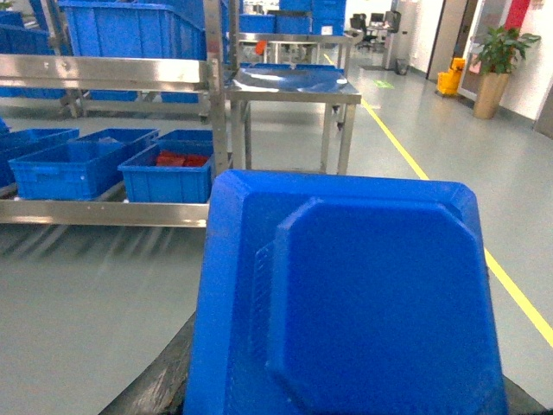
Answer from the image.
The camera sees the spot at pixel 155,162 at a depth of 6 feet.
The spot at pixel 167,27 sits 4 feet from the camera.
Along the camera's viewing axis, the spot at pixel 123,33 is 4 feet out.
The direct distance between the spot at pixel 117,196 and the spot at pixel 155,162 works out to 1 foot.
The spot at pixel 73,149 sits 6 feet from the camera.
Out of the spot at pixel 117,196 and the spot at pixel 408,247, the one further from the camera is the spot at pixel 117,196.
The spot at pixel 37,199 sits 5 feet from the camera.
